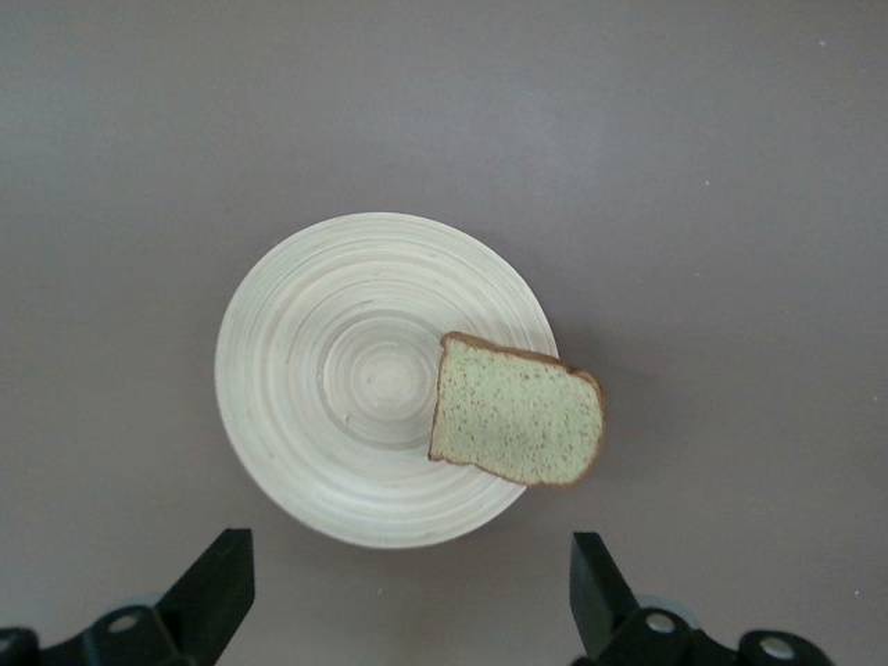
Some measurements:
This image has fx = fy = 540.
Question: The plate at (335, 325) doesn't move. Which way, right or left, does the bread at (519, 415) need to travel in the image to reach it?
A: right
B: left
Answer: B

Question: Does the bread at (519, 415) have a width smaller than 30 cm?
A: No
B: Yes
Answer: B

